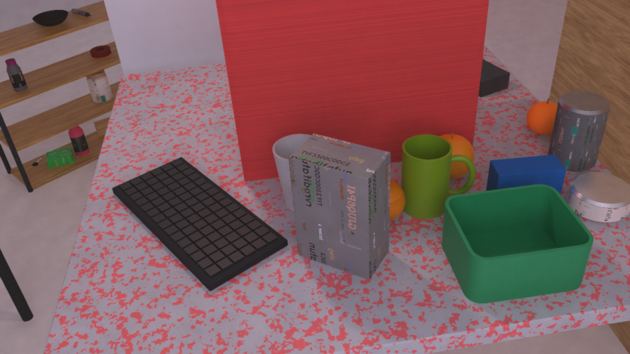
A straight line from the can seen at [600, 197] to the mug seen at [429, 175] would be 244mm long.
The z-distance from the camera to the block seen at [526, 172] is 850mm.
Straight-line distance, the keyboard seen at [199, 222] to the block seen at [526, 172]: 482mm.
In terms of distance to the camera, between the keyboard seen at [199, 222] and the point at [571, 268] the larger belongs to the keyboard seen at [199, 222].
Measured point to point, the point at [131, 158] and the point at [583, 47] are 1047mm apart.
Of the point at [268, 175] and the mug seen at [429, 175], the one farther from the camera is the point at [268, 175].
